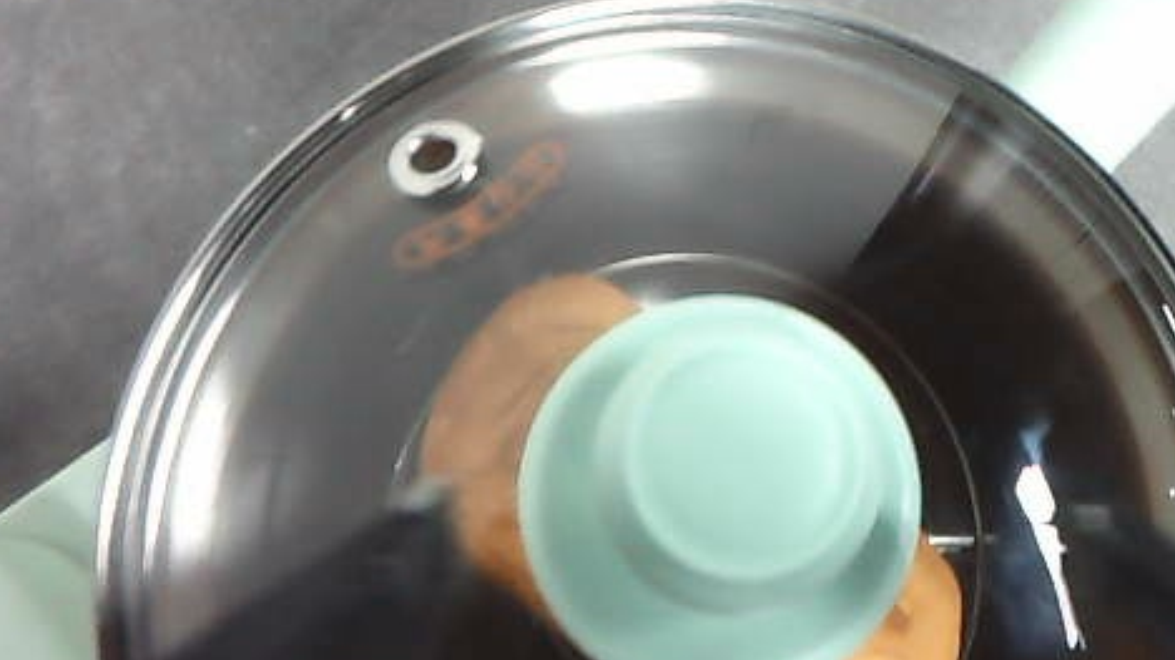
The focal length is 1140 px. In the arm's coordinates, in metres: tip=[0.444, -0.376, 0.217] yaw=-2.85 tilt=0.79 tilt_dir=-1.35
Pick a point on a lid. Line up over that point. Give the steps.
Lid: pixel (769, 613)
Spot straight below the gripper: (760, 518)
Error right in the image ~ 0.002 m
Error up in the image ~ -0.009 m
Image right, in the arm's axes = (cos(yaw), sin(yaw)) = (cos(-2.85), sin(-2.85)) = (-0.958, -0.287)
Image up, in the arm's axes = (-sin(yaw), cos(yaw)) = (0.287, -0.958)
Move = error right * image right + error up * image up = 0.002 * (-0.958, -0.287) + (-0.009) * (0.287, -0.958) = (-0.004, 0.008) m
Goal = tip + move = (0.444, -0.376) + (-0.004, 0.008) = (0.440, -0.368) m
Length of the move = sqrt((-0.004)**2 + 0.008**2) = 0.009 m
Lined up before the move (within 0.02 m)? 0.009 < 0.02, so yes
